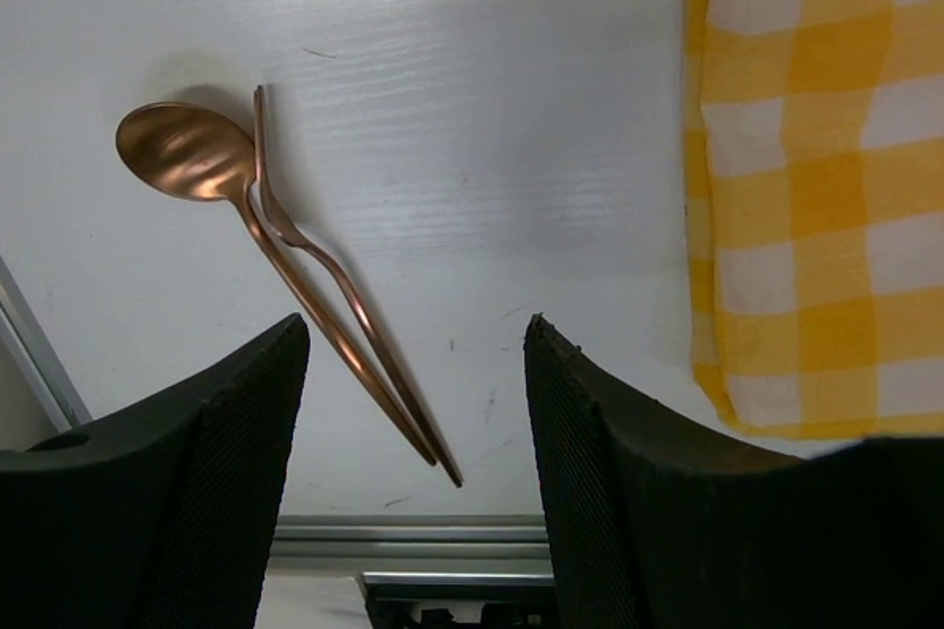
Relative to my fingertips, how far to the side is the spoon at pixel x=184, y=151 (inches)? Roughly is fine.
left by 3 inches
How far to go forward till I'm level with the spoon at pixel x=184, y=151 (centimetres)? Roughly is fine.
9 centimetres
